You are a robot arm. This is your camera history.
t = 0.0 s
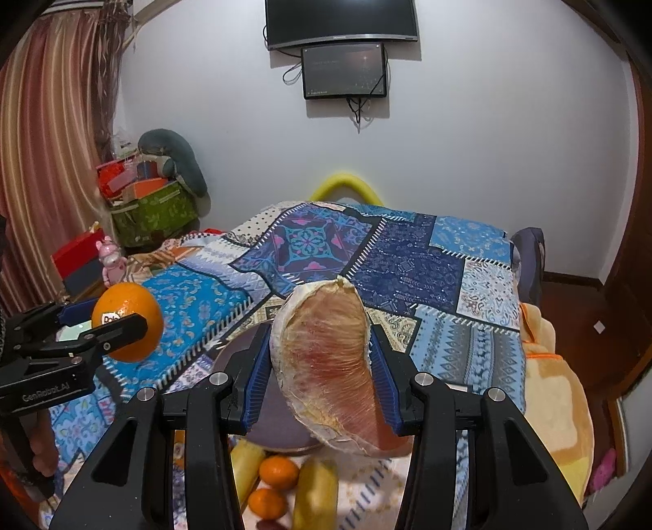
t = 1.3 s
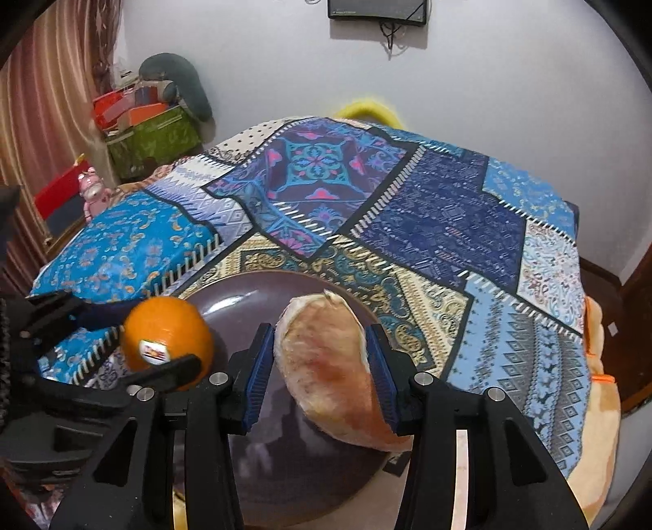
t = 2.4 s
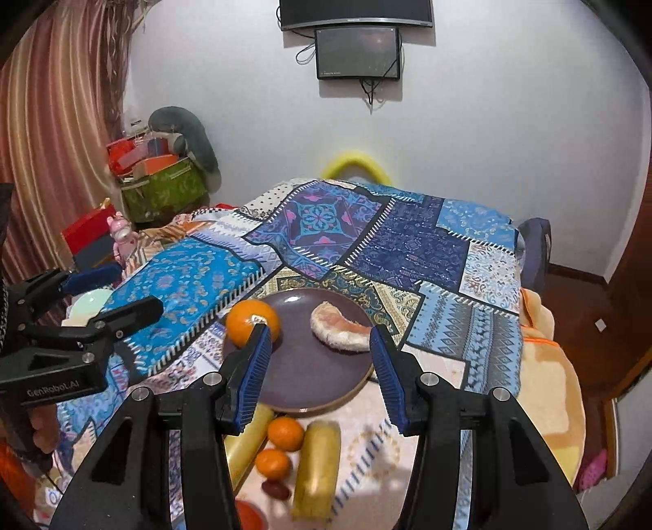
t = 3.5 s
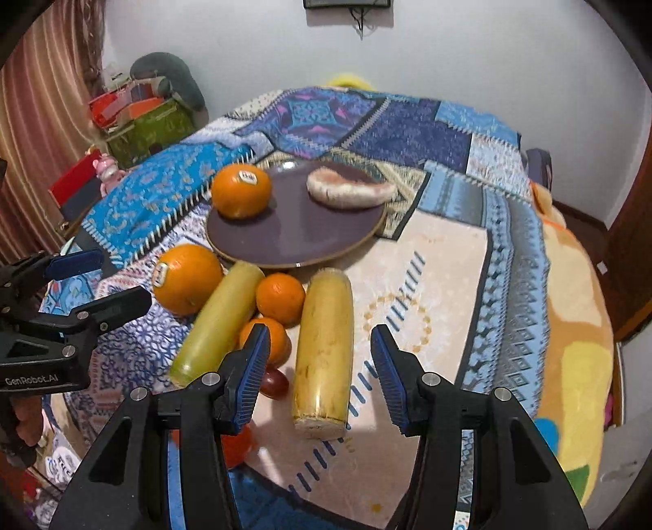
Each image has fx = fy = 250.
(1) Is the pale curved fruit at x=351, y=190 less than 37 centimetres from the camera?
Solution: Yes
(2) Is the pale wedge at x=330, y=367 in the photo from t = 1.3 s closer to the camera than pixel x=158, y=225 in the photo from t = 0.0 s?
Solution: Yes
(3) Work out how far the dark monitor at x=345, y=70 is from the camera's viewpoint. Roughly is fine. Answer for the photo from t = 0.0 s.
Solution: Roughly 88 centimetres
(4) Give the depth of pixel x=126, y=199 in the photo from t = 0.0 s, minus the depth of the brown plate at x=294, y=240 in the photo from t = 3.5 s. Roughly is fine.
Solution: 87 centimetres
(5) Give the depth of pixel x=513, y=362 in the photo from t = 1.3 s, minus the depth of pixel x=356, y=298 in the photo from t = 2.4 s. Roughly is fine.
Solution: -22 centimetres
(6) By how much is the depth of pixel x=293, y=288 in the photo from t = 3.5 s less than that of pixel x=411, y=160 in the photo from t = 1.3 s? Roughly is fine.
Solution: 18 centimetres
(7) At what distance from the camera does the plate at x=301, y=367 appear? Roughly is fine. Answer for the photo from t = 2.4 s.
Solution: Roughly 29 centimetres
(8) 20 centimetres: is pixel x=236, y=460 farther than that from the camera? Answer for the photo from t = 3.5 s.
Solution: No
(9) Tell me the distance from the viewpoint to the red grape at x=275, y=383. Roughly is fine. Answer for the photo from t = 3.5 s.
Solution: Roughly 15 centimetres
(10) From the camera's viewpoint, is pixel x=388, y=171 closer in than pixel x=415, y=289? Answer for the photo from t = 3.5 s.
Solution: No
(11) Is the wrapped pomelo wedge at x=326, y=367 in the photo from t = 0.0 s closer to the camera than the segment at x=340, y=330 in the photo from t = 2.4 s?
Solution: Yes
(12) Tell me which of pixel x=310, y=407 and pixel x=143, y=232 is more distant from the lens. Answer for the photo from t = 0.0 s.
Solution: Pixel x=143, y=232
